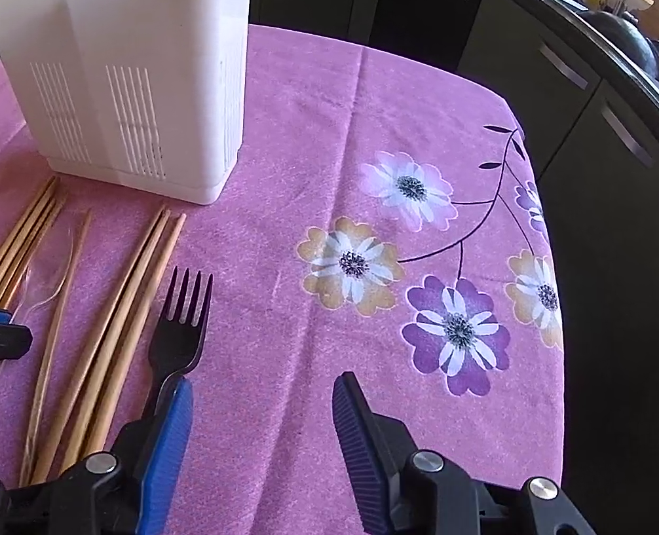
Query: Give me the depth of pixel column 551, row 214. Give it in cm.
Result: 67.1 cm
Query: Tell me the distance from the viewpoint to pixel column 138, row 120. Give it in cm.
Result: 17.9 cm
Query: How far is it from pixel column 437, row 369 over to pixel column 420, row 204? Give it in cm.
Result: 11.6 cm
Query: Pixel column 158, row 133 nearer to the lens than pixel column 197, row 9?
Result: no
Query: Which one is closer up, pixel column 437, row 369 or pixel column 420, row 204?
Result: pixel column 437, row 369
